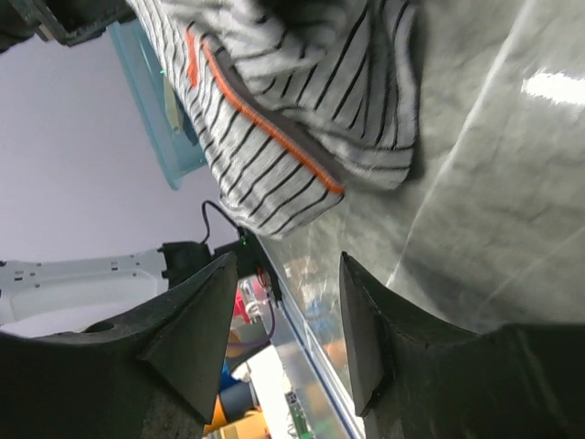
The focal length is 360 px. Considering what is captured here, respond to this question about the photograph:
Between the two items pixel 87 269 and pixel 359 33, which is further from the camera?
pixel 87 269

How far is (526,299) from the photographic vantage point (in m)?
0.089

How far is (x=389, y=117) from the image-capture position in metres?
0.111

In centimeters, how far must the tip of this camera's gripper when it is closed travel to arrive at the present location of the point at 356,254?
5.3

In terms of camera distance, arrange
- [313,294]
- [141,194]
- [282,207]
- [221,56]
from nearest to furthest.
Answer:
[221,56] < [282,207] < [313,294] < [141,194]

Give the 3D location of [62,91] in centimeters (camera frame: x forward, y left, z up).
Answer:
(62.7, 41.7, 22.2)

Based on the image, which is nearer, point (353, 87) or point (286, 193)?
point (353, 87)

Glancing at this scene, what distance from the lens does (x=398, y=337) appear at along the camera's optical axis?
68 mm

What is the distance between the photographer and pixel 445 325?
7.8 centimetres

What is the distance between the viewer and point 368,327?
0.273 feet

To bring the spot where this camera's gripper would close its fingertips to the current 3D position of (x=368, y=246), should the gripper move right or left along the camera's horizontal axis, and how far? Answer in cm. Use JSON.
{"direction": "right", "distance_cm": 3.8}

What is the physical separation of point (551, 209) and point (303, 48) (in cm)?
6.9

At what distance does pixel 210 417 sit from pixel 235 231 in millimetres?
797

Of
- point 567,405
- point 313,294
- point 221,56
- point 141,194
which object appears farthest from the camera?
point 141,194

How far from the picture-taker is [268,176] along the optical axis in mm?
128

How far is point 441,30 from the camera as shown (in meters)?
0.087

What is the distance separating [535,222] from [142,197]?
79.4 centimetres

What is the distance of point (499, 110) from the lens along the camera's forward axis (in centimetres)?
7.9

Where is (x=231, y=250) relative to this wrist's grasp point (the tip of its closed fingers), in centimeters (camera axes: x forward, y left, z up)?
(41.7, 10.1, -3.2)

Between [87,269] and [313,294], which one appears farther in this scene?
[87,269]

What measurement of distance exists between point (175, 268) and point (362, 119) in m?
0.466

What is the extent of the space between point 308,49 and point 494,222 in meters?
0.065

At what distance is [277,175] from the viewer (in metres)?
0.127

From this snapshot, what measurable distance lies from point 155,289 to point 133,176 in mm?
332

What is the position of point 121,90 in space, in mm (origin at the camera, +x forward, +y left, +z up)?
(658, 329, 236)

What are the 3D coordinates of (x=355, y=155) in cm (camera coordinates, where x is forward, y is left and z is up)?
(11.3, -1.7, 2.0)

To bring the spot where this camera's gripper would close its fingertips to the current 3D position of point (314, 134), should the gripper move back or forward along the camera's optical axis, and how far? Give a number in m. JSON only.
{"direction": "back", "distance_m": 0.032}
